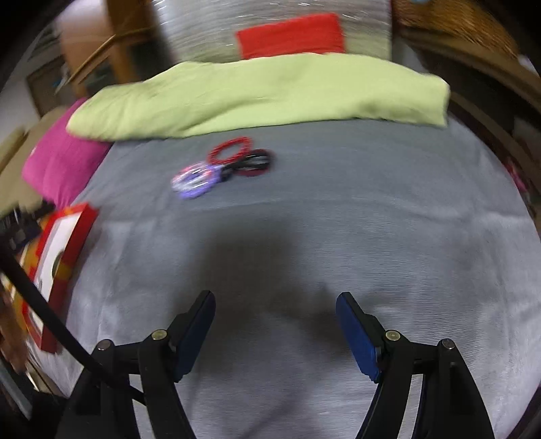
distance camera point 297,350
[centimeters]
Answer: That's 12.4 cm.
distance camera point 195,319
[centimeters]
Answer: That's 8.3 cm.
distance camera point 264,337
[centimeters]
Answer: That's 13.2 cm.
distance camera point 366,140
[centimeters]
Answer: That's 24.9 cm.
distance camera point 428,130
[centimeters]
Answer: That's 26.4 cm.
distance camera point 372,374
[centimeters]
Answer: That's 6.3 cm.
